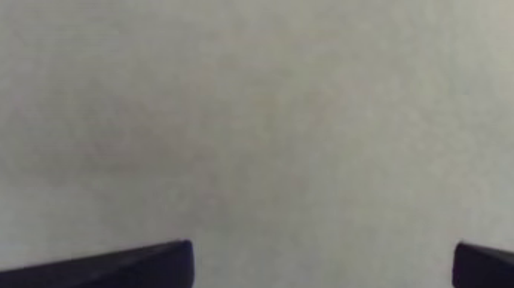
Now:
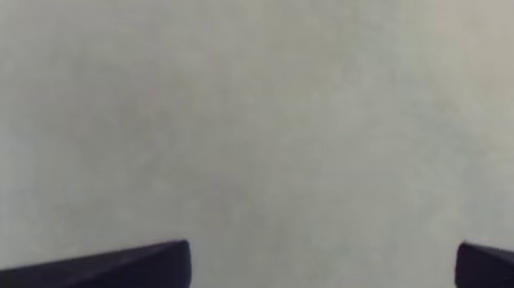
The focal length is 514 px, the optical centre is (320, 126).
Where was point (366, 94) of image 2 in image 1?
[418, 106]
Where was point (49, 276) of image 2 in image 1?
on the gripper
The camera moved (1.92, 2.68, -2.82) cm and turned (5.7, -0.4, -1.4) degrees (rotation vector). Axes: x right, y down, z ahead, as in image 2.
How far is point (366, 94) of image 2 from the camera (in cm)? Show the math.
In image 1: (418, 106)
Lens distortion: small
Without the rotation = (418, 106) rotated by (-5.7, 0.4, 1.4) degrees = (422, 160)
Disparity in y = 160 - 94 = 66 px
Pixels from centre = 160 - 126 = 34 px
Depth = (focal length * move down - pixels from centre * move ahead) / disparity = (514 * 2.68 - 34 * (-2.82)) / 66 = (1377.52 - (-95.88)) / 66 = 1473.4 / 66 = 22.3 cm
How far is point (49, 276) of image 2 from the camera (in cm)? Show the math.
In image 1: it moves with the camera, so can't triangulate
Depth by eye ≈ 6.5 cm
